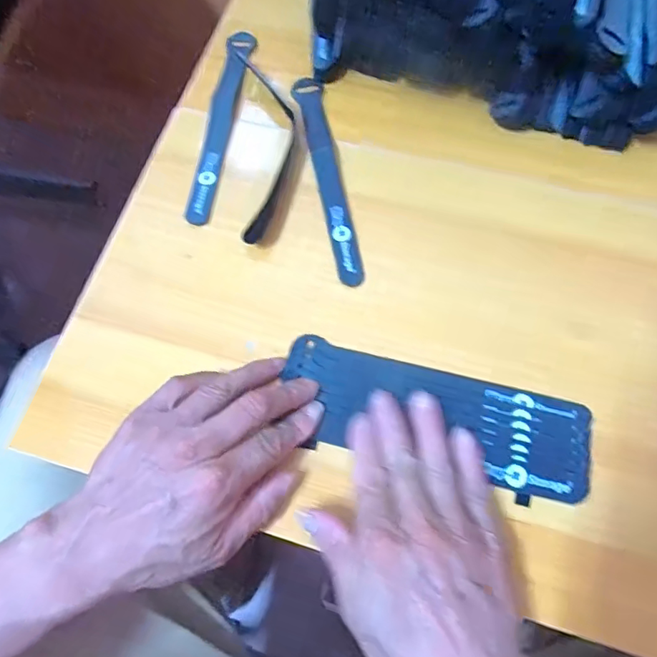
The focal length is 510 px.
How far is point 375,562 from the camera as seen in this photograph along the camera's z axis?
27.8 cm

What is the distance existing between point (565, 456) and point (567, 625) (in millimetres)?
97

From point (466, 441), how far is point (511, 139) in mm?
261

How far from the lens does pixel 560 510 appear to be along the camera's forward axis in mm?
318

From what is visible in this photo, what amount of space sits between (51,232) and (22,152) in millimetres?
165

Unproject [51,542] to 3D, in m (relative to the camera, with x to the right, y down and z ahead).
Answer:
(-0.145, 0.112, 0.267)

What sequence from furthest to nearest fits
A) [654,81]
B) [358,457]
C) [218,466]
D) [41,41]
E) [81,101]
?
[81,101]
[41,41]
[654,81]
[358,457]
[218,466]

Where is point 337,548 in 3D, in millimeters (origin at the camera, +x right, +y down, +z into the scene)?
(5, 126, 291)

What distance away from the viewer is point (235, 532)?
0.294m

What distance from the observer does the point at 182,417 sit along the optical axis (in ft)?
0.994

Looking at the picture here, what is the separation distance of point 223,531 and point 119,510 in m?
0.058

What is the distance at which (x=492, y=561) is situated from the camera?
0.913ft

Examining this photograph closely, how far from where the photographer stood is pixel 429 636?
0.255 metres

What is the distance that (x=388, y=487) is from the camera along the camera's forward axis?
0.981ft

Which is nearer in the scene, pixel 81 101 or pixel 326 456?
pixel 326 456

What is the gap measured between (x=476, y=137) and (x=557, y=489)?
0.943 feet

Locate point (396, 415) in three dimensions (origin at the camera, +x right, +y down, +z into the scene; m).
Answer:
(0.043, 0.055, 0.323)

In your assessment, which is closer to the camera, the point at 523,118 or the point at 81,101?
the point at 523,118

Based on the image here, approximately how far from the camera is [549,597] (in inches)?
11.89

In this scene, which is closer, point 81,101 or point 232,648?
point 232,648

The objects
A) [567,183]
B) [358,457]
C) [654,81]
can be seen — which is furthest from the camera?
[567,183]

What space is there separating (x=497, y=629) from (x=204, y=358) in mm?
266

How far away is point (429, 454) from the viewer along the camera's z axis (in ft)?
1.022
